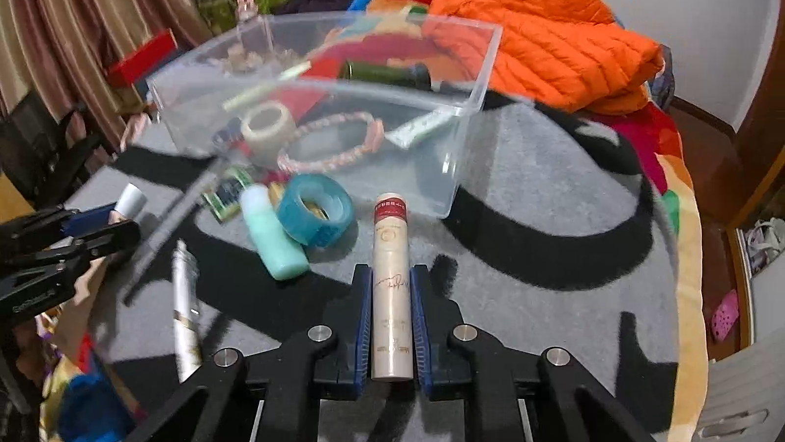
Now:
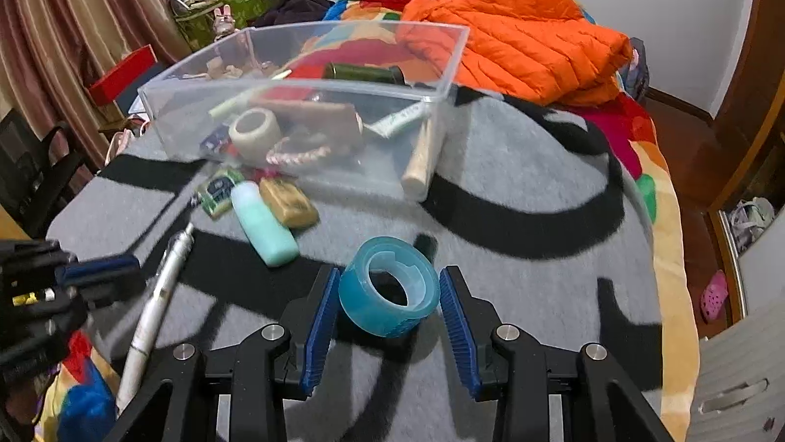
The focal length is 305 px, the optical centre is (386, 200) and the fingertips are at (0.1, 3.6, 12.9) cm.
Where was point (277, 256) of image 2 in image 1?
[285, 269]
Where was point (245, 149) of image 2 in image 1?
[257, 148]
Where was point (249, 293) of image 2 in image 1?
[254, 307]
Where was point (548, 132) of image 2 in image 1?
[580, 146]
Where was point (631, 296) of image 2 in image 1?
[653, 332]
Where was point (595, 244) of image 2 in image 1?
[621, 274]
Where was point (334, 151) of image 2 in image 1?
[350, 158]
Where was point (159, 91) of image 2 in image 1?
[169, 84]
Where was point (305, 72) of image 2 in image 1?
[325, 65]
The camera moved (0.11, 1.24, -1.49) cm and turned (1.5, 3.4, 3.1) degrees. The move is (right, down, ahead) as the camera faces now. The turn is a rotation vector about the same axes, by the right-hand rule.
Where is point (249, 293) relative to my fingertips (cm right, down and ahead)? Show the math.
In image 1: (254, 307)
Lens distortion: too large to triangulate
Estimated depth: about 14.9 cm
Right of the camera: about -7.4 cm
Down from the camera: about 5.1 cm
Offset = (right, down, depth) - fingertips = (-7.4, 5.1, 14.9) - (0.1, 3.6, 12.9) = (-7.5, 1.5, 2.0) cm
If I closed now, would that point be between the fingertips? no
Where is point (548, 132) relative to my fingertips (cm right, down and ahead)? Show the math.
In image 1: (580, 146)
Lens distortion: large, but it has little effect on this depth
Corrected for the turn = (580, 146) rotated by (-1.5, -3.4, -3.1) degrees = (552, 146)
Shift in y = 146 - 132 = 14 px
Pixels from centre = 146 - 200 = -54 px
Depth = (focal length * move down - pixels from centre * move ahead) / shift = (305 * 1.24 - (-54) * (-1.49)) / 14 = (378.2 - 80.46) / 14 = 297.74 / 14 = 21.3 cm
Right of the camera: about 12.9 cm
Down from the camera: about -5.4 cm
Offset = (right, down, depth) - fingertips = (12.9, -5.4, 21.3) - (0.1, 3.6, 12.9) = (12.8, -9.0, 8.4) cm
If I closed now, would that point be between the fingertips? no
